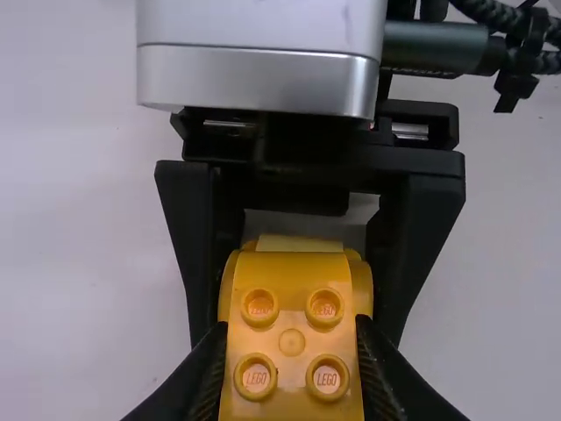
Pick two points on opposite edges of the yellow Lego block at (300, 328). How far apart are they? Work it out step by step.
Physical size ≈ 3.2 cm
Opposite edges: (229, 328), (354, 328)
Apparent size = 354 − 229 = 125 px
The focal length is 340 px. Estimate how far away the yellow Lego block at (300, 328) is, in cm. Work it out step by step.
Distance = focal length × physical size ÷ apparent size = 340 × 3.2 ÷ 125 = 8.7 cm
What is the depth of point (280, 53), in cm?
6.3
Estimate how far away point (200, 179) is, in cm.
11.3
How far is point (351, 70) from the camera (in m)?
0.063
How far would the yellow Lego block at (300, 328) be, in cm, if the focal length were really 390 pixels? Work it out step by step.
Distance = focal length × physical size ÷ apparent size = 390 × 3.2 ÷ 125 = 10.0 cm
